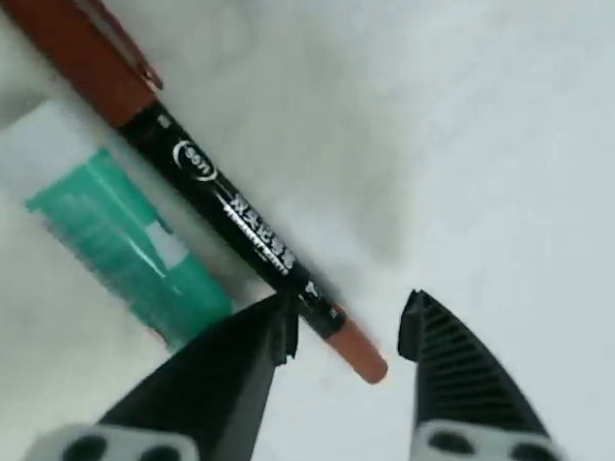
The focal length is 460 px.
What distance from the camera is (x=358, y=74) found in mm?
133

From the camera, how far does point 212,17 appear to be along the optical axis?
0.119 metres

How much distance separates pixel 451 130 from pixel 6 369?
0.151 m

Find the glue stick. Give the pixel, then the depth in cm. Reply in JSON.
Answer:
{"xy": [119, 239], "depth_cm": 11.7}

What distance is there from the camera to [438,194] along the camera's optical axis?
6.09 inches

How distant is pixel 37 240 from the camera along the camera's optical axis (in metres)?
0.127

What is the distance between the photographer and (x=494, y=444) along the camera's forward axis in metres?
0.076

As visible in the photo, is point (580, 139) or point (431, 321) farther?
point (580, 139)

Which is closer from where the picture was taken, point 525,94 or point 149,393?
point 149,393

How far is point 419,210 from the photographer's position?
0.510 ft

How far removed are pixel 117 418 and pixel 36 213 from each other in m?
0.056

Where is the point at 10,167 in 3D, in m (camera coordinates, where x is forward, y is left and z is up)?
(0.107, 0.067, 0.014)

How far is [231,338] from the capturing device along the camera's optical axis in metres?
0.110

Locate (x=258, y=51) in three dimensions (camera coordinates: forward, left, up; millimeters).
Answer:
(125, 13, 48)

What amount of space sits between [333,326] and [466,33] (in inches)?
3.88

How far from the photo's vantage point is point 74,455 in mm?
74

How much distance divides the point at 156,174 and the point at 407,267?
0.292 ft

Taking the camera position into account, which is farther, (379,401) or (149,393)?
(379,401)
